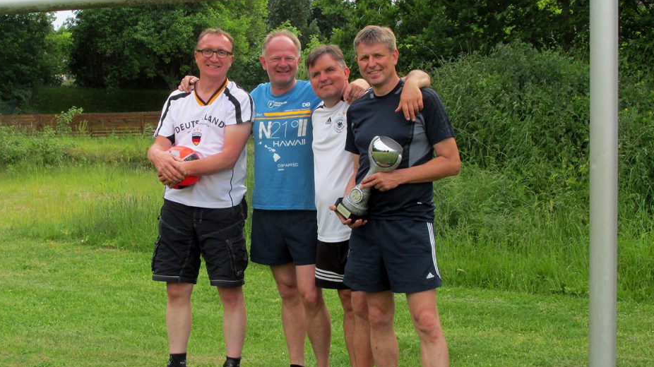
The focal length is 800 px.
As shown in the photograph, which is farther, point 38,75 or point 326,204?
point 38,75

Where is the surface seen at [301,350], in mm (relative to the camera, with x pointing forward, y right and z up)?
(4519, -146, -943)

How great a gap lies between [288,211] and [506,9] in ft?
36.8

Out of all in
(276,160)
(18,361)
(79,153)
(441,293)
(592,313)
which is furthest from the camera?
(79,153)

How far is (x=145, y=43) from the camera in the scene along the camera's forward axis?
41.2m

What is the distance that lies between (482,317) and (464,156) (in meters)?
4.80

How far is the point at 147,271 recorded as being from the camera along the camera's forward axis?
340 inches

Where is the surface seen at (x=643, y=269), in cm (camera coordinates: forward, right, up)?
(728, 287, -78)

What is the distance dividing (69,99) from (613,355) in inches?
1763

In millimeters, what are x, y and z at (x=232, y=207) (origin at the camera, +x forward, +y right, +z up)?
(4480, -532, -136)

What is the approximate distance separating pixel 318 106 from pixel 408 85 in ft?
2.51

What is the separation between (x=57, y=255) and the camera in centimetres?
966

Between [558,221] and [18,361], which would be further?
[558,221]

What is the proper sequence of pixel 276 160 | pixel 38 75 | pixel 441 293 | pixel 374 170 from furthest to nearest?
pixel 38 75
pixel 441 293
pixel 276 160
pixel 374 170

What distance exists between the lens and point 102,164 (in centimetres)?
1792

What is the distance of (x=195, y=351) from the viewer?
18.0ft

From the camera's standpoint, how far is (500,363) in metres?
5.10

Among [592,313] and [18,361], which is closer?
[592,313]

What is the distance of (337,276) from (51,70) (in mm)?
44750

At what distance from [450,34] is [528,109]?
15.0ft

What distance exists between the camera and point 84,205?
12008 mm

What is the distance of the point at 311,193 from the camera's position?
4331mm

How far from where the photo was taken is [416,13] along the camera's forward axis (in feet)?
51.7
